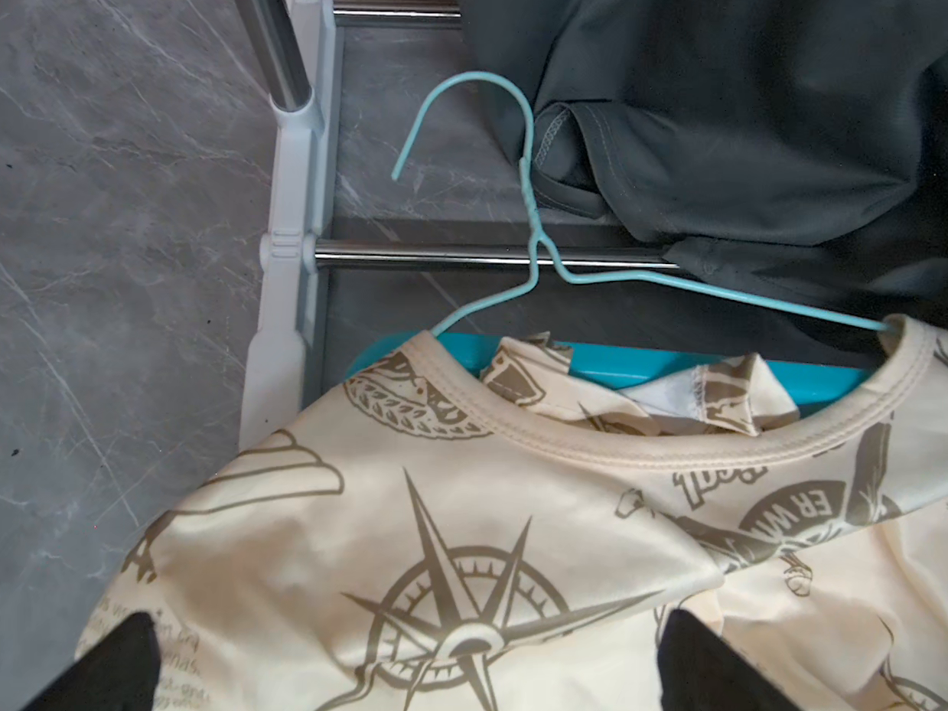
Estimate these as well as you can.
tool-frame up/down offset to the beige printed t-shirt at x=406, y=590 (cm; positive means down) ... 6
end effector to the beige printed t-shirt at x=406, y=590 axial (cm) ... 6
